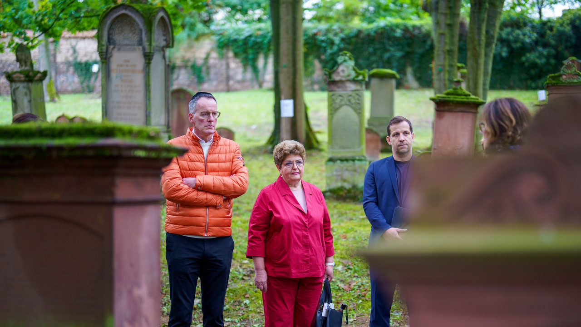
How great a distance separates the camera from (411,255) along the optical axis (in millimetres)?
1330

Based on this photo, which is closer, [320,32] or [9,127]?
[9,127]

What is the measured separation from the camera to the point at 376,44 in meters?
28.6

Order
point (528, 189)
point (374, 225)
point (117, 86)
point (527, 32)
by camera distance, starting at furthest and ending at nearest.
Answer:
point (527, 32) → point (117, 86) → point (374, 225) → point (528, 189)

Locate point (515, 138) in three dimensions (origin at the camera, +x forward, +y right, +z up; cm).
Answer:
(220, 105, 12)

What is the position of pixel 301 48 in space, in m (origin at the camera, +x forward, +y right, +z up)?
(13.58, 0.32, 3.31)

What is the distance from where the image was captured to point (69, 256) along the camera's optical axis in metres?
1.73

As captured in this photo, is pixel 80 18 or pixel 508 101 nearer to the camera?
pixel 508 101

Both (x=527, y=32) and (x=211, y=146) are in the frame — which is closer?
(x=211, y=146)

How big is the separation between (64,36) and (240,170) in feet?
90.7

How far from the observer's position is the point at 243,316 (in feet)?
16.6

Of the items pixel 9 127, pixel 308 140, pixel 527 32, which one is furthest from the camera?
pixel 527 32

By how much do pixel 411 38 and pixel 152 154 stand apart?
28.5 metres

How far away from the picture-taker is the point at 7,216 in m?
1.77

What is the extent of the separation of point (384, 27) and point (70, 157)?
28659 millimetres

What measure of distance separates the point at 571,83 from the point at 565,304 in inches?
317

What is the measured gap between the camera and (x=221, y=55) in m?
30.1

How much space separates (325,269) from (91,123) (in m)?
2.56

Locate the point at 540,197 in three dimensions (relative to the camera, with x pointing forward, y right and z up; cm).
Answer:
(135, 72, -10)

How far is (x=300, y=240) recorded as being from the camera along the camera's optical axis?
3.60 m

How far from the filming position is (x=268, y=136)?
59.1 ft

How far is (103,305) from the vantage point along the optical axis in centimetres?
171

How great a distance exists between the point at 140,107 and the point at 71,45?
24321 millimetres
